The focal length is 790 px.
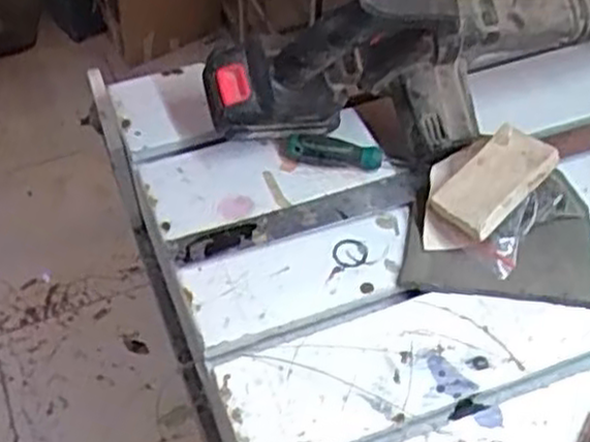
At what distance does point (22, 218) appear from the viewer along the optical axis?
65.17 inches

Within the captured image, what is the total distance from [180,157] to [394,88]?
7.56 inches

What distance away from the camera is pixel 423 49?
601mm

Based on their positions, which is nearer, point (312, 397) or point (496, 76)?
point (312, 397)

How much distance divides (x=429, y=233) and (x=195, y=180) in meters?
0.204

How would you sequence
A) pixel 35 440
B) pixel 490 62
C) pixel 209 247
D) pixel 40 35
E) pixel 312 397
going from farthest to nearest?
pixel 40 35 > pixel 35 440 > pixel 490 62 > pixel 209 247 > pixel 312 397

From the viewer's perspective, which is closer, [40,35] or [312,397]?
[312,397]

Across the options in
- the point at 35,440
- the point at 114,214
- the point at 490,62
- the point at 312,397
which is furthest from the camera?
the point at 114,214

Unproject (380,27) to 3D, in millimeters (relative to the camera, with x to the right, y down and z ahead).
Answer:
(58, -131, 541)

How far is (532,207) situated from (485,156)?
0.177 feet

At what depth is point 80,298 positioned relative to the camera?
1513 millimetres

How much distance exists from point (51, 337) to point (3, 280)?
0.169 m

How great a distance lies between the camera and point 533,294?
60.2 cm

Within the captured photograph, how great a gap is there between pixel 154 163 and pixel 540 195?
32.4cm

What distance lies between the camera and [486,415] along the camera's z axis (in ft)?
1.812

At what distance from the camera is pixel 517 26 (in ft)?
1.999

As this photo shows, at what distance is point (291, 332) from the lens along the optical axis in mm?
589

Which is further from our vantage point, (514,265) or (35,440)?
(35,440)

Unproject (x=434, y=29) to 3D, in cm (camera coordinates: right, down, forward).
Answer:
(10.1, -13.9, 57.9)

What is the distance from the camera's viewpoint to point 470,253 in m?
0.608

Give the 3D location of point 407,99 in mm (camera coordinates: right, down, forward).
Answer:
(90, -96, 635)

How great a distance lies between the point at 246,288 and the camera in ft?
1.995

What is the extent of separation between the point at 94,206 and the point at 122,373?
0.388 metres
